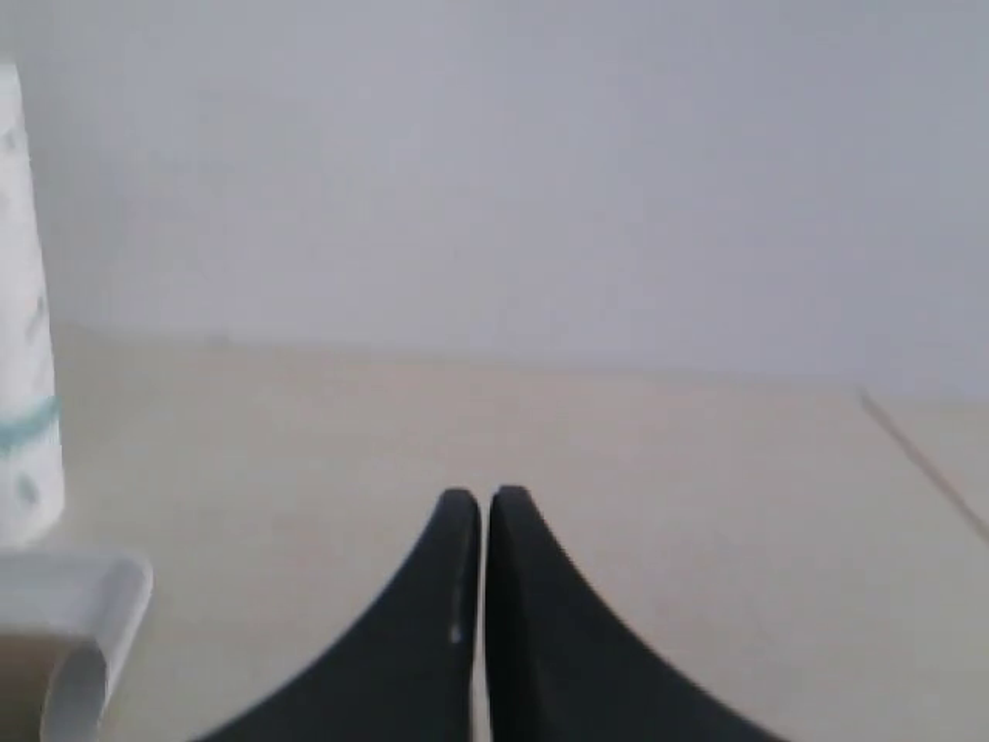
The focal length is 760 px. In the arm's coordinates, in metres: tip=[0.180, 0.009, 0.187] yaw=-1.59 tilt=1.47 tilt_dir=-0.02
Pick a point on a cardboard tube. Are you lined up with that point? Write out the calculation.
Cardboard tube: at (53, 676)
Where the gripper would land if lowered straight down: below the image
Gap right in the image: about -0.162 m
Gap up in the image: about 0.120 m
Image right, in the arm's axes = (cos(yaw), sin(yaw)) = (cos(-1.59), sin(-1.59)) = (-0.019, -1.000)
Image up, in the arm's axes = (-sin(yaw), cos(yaw)) = (1.000, -0.019)
Move = gap right * image right + gap up * image up = -0.162 * (-0.019, -1.000) + 0.120 * (1.000, -0.019) = (0.123, 0.160) m
Target = tip + move = (0.180, 0.009) + (0.123, 0.160) = (0.303, 0.169) m
Length of the move = sqrt(0.123^2 + 0.160^2) = 0.202 m
Lined up (within 0.02 m)? 0.202 >= 0.02, so no
